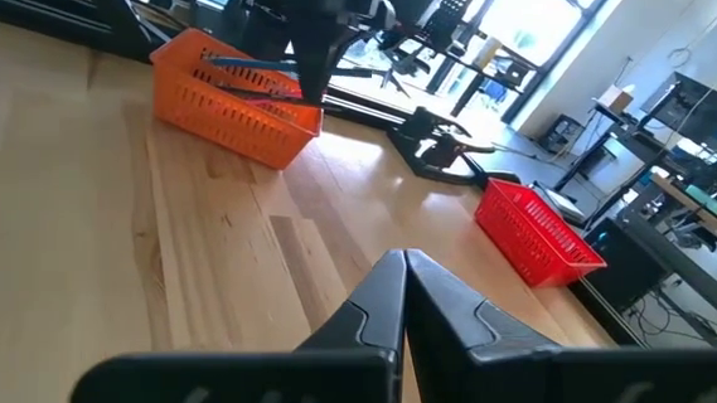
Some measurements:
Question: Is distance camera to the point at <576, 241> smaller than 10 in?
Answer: no

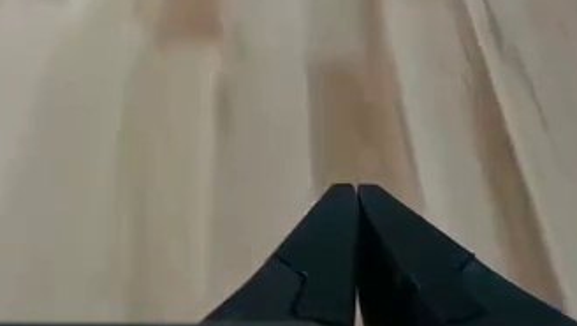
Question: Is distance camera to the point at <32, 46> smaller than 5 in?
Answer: no

